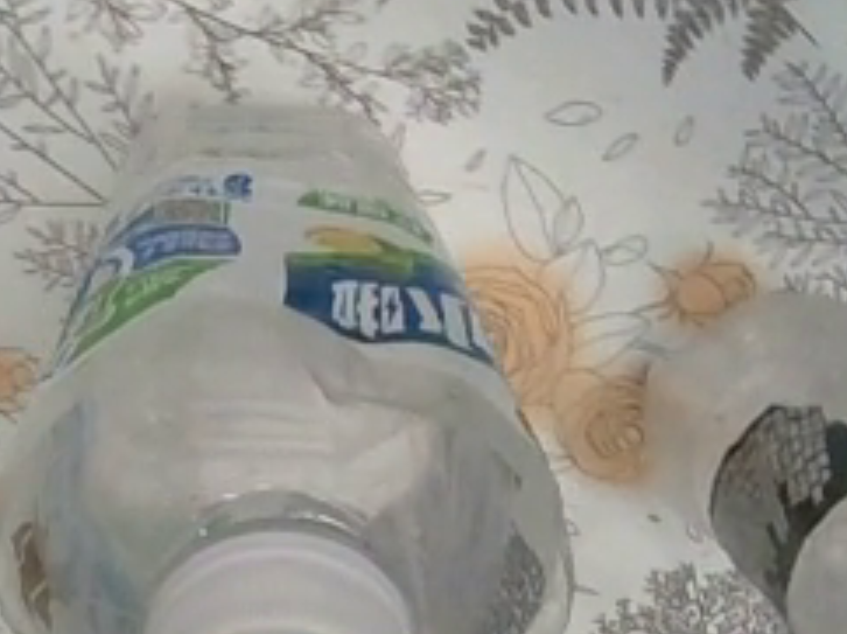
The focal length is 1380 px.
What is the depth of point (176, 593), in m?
0.145
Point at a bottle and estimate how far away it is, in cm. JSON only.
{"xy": [278, 495], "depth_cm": 15.6}
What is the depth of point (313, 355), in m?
0.162
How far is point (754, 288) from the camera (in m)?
0.331
